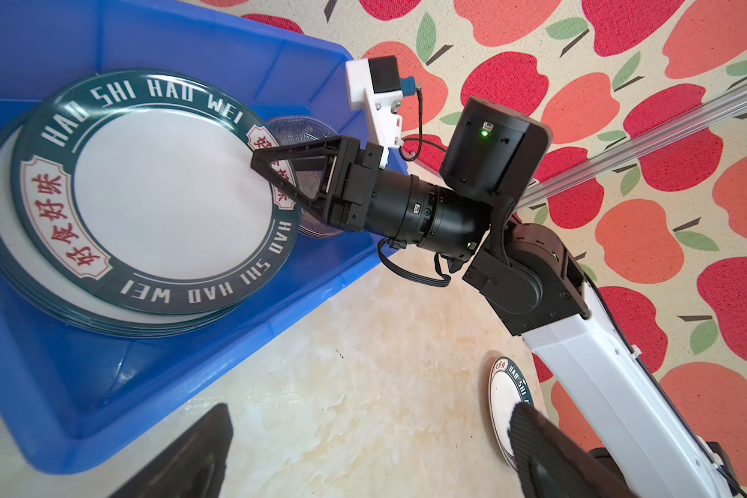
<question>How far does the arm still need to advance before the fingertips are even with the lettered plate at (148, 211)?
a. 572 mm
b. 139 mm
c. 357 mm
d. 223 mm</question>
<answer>b.</answer>
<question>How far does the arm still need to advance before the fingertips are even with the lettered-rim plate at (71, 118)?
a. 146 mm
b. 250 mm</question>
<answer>a.</answer>
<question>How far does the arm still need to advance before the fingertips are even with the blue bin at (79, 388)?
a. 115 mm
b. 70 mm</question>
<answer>b.</answer>
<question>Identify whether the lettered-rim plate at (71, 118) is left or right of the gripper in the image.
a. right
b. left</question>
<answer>b.</answer>
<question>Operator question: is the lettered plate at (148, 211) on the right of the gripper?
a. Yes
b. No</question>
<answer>b.</answer>
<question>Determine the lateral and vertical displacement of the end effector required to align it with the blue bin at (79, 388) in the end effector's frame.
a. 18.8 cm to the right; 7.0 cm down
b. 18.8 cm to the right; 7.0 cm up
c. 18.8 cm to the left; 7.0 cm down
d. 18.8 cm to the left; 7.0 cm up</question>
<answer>c.</answer>
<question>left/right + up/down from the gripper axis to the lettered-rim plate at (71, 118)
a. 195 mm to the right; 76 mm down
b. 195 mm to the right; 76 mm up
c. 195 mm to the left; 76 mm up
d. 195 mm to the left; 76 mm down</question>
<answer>c.</answer>
